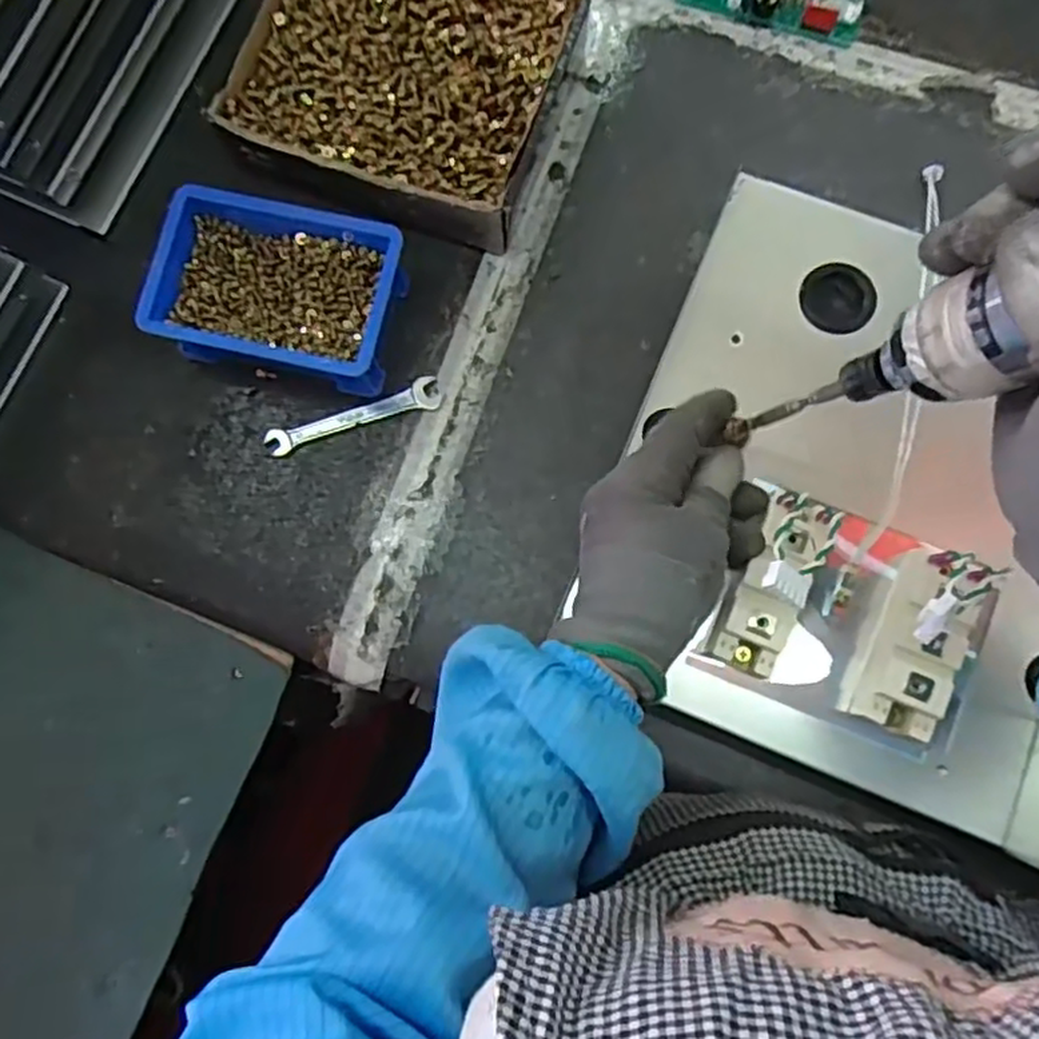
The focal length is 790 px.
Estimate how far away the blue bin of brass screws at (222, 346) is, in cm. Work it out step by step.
Opposite edges: (150, 261), (387, 315)
Real size across the view ≈ 15.7 cm
Apparent size = √((387 − 150)² + (315 − 261)²) = 243 px
Depth = focal length × real size / apparent size = 790 × 15.7 / 243 = 51.0 cm
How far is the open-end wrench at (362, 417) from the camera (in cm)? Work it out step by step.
Opposite edges: (263, 445), (439, 390)
Real size across the view ≈ 12.2 cm
Apparent size = √((439 − 263)² + (445 − 390)²) = 184 px
Depth = focal length × real size / apparent size = 790 × 12.2 / 184 = 52.4 cm
